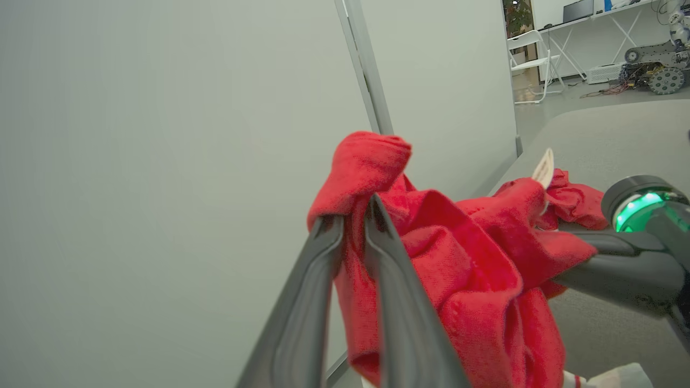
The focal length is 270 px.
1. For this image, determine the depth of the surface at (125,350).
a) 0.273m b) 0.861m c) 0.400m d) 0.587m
c
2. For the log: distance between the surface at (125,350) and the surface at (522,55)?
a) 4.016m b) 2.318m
a
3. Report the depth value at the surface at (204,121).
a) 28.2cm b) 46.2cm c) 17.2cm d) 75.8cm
b
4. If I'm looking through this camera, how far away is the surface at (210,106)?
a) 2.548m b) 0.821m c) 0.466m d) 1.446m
c
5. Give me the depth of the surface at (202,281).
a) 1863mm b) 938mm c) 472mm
c
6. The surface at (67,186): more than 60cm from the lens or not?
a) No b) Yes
a
